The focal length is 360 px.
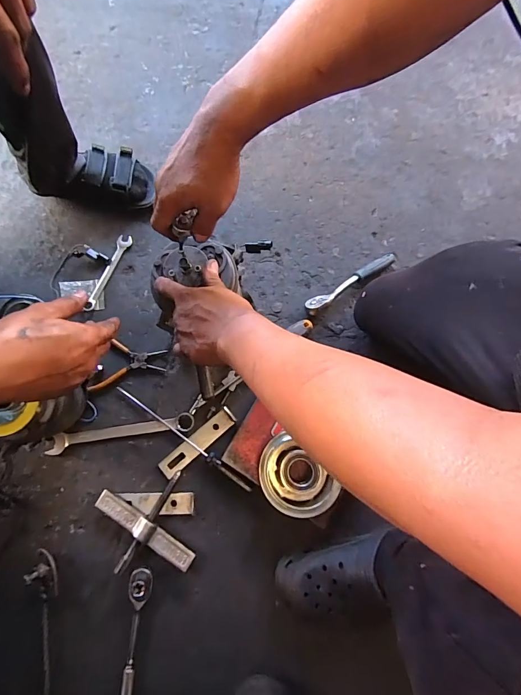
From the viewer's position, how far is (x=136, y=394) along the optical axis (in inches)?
24.78

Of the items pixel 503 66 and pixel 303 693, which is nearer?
pixel 303 693

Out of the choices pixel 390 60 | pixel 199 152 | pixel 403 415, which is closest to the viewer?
pixel 403 415

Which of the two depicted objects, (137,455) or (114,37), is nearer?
(137,455)

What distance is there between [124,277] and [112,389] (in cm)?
21.6

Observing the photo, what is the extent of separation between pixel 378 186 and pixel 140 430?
2.240 feet

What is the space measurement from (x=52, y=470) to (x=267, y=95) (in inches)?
24.77

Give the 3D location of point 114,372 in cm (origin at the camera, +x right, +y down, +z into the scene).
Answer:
(-26.4, 4.1, 62.2)

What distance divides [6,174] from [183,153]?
24.18 inches

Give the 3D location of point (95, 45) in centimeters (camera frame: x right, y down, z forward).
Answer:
(-40.1, -73.4, 77.6)

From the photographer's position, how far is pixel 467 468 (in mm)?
163

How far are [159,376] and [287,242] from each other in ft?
1.198

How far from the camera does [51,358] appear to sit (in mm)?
284

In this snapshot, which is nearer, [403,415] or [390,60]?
[403,415]

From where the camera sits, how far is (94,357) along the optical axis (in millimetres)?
320

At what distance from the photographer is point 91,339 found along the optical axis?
31.2 centimetres

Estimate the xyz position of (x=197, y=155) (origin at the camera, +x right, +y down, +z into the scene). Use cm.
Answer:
(-6.1, -18.2, 31.9)

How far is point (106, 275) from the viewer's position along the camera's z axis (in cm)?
66.1

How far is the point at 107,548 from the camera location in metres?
0.586

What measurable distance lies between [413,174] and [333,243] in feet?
0.797

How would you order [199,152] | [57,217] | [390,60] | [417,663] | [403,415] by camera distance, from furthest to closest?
[57,217] > [417,663] > [199,152] > [390,60] > [403,415]

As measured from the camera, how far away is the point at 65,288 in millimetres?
629

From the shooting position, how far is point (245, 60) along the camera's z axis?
11.31 inches
